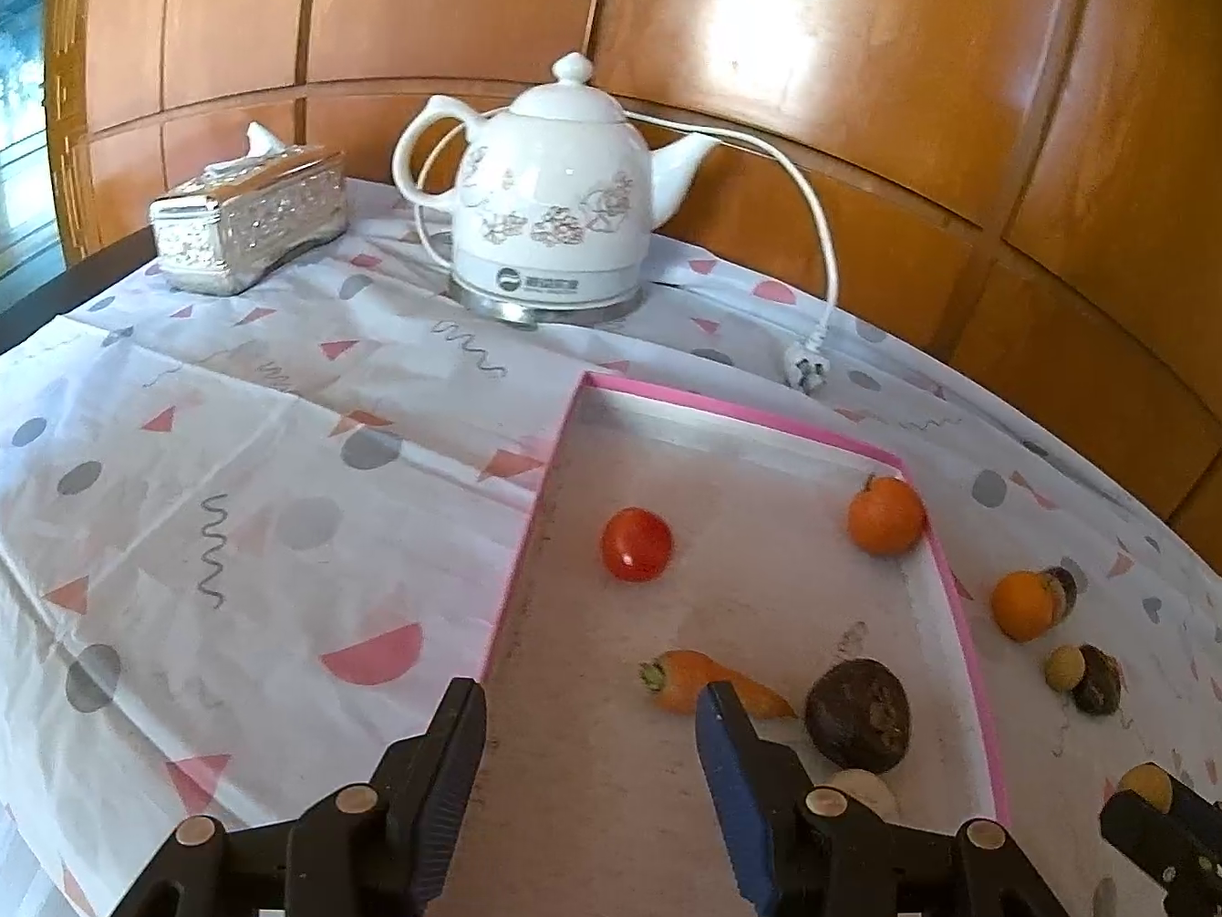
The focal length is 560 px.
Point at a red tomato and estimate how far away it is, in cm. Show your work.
Pixel: (636, 536)
Opposite edges: (636, 508), (636, 581)
Size in the image = 581 - 508 = 73 px
True size ≈ 2.8 cm
Distance from the camera = focal length × true size / size in the image = 560 × 2.8 / 73 = 21.5 cm
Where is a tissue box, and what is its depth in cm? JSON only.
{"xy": [225, 226], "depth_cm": 32.8}
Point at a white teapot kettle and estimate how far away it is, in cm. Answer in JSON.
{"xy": [559, 193], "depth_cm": 30.7}
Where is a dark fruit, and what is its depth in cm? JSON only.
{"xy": [858, 716], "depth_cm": 17.0}
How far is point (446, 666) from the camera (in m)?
0.190
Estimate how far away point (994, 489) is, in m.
0.323
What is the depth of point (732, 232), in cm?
43.7
